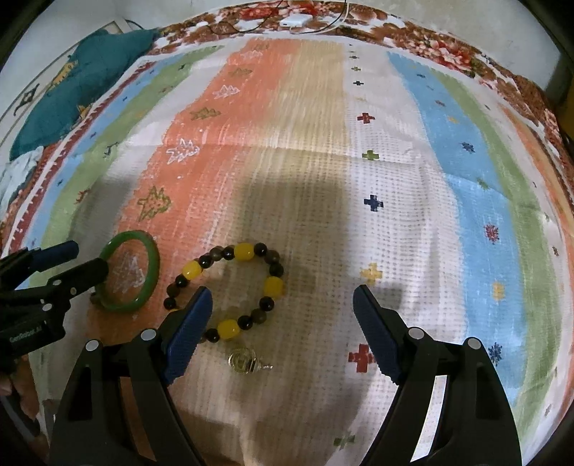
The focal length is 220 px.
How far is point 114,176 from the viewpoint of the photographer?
0.652 feet

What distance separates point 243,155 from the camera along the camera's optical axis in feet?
0.643

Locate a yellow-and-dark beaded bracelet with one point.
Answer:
[244, 251]

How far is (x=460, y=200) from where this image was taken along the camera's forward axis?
16.1 centimetres

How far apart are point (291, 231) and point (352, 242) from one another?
45mm

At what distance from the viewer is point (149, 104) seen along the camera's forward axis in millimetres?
269

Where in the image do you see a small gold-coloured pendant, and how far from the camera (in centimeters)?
(246,360), 12.1 centimeters

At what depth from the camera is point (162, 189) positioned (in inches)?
7.24

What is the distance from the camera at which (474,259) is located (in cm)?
13.9

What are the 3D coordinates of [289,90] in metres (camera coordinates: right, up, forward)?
(0.005, 0.192, 0.249)

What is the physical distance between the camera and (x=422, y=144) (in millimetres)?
194

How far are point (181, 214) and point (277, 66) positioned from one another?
11.73 inches

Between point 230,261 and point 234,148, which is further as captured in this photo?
point 234,148

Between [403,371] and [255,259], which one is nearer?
[403,371]

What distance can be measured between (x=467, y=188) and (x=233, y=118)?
0.270 m

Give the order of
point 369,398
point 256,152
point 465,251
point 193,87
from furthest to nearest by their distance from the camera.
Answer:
point 193,87, point 256,152, point 465,251, point 369,398

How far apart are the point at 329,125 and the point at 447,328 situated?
21.8 centimetres

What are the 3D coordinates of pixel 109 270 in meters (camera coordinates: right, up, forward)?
(-0.159, -0.032, 0.150)

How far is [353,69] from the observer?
0.926 feet
